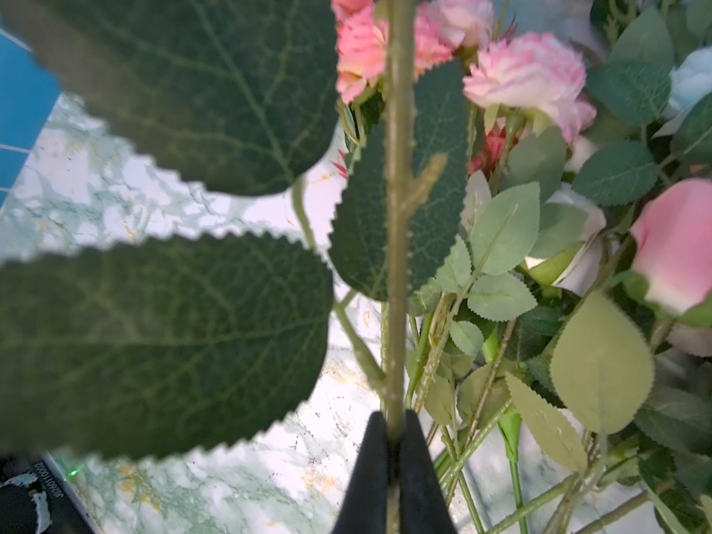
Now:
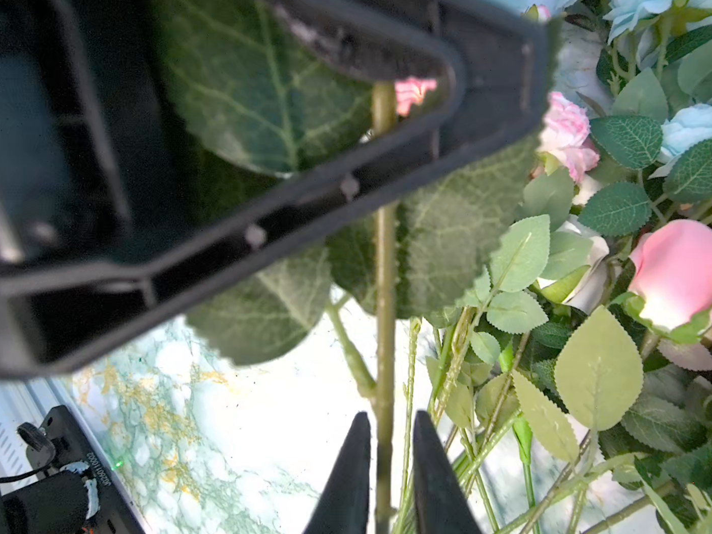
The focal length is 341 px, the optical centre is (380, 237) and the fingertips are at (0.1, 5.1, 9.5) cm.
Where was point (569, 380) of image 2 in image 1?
[568, 377]
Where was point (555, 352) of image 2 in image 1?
[545, 340]
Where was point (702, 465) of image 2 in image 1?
out of view
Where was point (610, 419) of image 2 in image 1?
[619, 420]
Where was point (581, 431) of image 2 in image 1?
[580, 428]
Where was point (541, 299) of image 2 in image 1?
[529, 281]
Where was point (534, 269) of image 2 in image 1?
[522, 247]
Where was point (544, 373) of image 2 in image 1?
[539, 369]
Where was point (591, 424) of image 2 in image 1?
[597, 427]
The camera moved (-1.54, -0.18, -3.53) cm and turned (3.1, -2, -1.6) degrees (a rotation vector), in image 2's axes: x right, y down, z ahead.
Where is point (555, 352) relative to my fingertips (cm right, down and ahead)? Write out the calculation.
Same point in image 1: (545, 340)
Lens distortion: small, but non-square pixels can throw off triangulation
Estimated depth ≈ 24.4 cm
Right of the camera ≈ 12.5 cm
Down from the camera ≈ 7.7 cm
Offset = (right, down, depth) − fingertips = (12.5, 7.7, 24.4) − (0.1, 5.1, 9.5) = (12.4, 2.6, 14.9) cm
Between the fingers? no
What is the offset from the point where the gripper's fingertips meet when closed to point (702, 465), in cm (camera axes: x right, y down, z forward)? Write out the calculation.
Same point in image 1: out of view, so can't triangulate
Estimated depth ≈ 17.6 cm
Right of the camera ≈ 16.7 cm
Down from the camera ≈ 11.1 cm
Offset = (right, down, depth) − fingertips = (16.7, 11.1, 17.6) − (0.1, 5.1, 9.5) = (16.6, 6.0, 8.1) cm
Between the fingers? no
